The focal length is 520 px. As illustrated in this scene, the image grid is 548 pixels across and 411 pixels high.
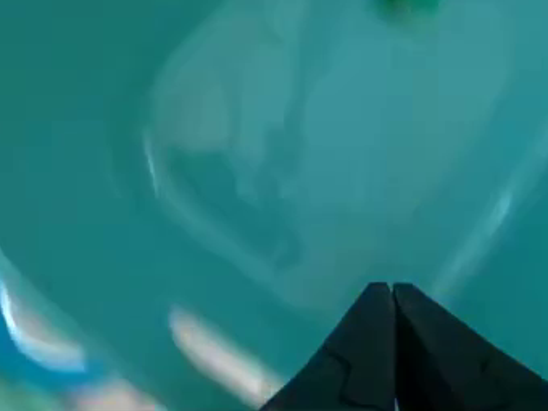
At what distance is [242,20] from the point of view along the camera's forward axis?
0.677ft

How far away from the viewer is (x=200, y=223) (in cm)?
20.7

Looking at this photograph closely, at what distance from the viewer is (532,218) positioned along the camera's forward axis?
22.8 cm

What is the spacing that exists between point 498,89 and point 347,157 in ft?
0.268

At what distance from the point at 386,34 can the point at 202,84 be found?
0.080 m

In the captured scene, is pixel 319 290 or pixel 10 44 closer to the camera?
pixel 10 44

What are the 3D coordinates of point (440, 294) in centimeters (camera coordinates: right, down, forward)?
(7.6, 4.0, 23.0)

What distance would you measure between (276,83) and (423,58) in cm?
6.7

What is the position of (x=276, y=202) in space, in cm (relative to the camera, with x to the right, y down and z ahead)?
(0.2, -0.1, 21.2)

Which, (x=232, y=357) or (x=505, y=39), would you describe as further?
(x=505, y=39)

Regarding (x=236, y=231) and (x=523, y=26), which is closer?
(x=236, y=231)

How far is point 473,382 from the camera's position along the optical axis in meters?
0.062

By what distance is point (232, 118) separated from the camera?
0.207m

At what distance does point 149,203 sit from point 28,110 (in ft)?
0.169

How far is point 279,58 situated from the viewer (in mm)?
210

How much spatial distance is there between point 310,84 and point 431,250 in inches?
3.55

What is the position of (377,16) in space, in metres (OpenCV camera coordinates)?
(0.044, -0.080, 0.217)

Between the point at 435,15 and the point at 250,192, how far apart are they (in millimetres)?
113

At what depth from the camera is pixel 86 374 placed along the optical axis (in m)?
0.176

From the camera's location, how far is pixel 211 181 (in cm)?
20.7

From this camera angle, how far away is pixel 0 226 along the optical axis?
18.9cm
